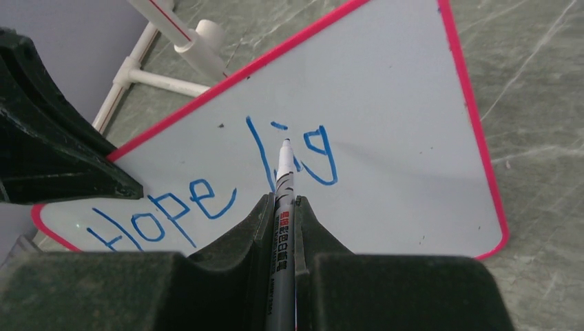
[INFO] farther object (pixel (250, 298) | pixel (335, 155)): pixel (335, 155)
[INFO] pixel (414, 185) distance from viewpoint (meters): 0.251
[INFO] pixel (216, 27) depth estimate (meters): 0.376
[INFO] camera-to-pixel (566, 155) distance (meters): 0.321
